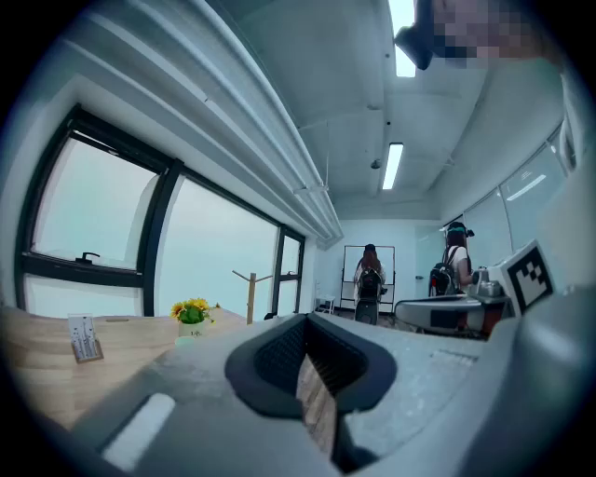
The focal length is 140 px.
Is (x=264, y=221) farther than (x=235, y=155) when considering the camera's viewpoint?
Yes

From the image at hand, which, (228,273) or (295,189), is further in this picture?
(295,189)

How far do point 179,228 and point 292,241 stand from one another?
1981mm

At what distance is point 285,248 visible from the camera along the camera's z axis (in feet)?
8.17

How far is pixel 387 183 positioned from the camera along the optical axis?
2409 millimetres

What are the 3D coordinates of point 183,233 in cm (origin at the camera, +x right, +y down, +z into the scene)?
(-98.8, -7.6, 97.4)

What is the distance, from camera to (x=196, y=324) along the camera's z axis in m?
0.47

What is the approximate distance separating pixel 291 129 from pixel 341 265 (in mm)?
3138

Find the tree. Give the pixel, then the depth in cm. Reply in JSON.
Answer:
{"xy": [251, 293], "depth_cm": 47.7}

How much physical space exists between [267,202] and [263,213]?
35.1 cm

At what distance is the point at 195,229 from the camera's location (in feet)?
3.50

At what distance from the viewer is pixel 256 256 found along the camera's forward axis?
5.980 feet

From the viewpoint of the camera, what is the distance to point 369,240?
3.33 m

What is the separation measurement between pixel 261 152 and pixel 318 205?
1192 millimetres

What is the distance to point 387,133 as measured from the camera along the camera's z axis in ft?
5.64

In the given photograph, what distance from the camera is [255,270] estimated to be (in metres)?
1.80

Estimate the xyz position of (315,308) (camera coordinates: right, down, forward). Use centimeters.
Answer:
(31.1, 156.6, 311.7)

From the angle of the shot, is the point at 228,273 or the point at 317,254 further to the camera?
the point at 317,254
